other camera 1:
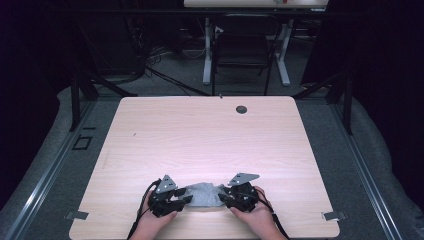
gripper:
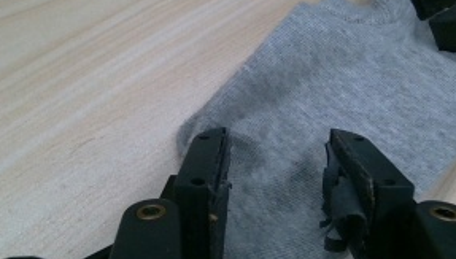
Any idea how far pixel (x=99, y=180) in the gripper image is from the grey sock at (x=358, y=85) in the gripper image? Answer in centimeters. My estimate is 10.2 cm.
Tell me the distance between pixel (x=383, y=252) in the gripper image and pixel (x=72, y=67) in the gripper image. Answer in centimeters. About 12.8 cm.
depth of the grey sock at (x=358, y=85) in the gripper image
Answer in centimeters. 13.4 cm, roughly.
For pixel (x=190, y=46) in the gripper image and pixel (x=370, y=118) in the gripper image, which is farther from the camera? Pixel (x=190, y=46) in the gripper image is further away.
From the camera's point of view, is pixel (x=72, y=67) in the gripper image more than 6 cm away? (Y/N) Y
